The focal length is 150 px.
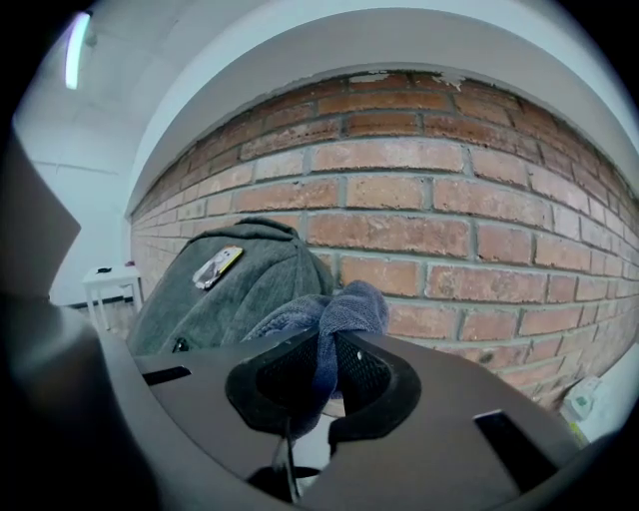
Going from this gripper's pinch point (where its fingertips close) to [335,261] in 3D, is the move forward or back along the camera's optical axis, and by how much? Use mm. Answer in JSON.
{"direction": "forward", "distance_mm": 107}

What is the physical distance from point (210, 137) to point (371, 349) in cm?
63.0

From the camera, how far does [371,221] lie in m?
0.195

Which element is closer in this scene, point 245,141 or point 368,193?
point 368,193

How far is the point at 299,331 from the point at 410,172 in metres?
0.223

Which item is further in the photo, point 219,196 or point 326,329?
point 219,196

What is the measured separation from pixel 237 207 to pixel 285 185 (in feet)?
0.411

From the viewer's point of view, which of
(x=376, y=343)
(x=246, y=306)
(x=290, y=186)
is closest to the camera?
(x=376, y=343)

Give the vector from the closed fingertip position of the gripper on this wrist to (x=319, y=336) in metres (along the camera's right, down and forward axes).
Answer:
(0.003, 0.005, -0.009)

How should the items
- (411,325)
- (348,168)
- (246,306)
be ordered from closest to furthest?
(246,306)
(411,325)
(348,168)

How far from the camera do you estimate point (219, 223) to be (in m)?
0.306

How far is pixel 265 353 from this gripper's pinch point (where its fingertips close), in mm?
49

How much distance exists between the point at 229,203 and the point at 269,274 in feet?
0.899

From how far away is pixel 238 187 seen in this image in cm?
28.1

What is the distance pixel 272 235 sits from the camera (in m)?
0.169

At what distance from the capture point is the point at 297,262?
0.441 ft

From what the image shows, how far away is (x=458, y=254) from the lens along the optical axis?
156 mm

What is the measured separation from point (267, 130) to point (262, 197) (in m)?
0.154

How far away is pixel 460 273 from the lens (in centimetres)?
15.6

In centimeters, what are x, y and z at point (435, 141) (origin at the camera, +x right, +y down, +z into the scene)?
(15.5, -16.0, 15.5)

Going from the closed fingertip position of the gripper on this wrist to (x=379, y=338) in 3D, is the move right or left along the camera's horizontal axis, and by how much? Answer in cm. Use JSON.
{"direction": "right", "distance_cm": 4.1}

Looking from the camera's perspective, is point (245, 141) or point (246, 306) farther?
point (245, 141)

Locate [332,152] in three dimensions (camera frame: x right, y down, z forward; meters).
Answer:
(0.011, -0.158, 0.208)

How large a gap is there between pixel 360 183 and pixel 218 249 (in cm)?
22.2

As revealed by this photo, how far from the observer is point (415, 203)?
17.4 centimetres

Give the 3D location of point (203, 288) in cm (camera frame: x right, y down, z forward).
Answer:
(-13.6, 3.9, 13.8)

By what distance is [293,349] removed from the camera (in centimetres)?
7.4
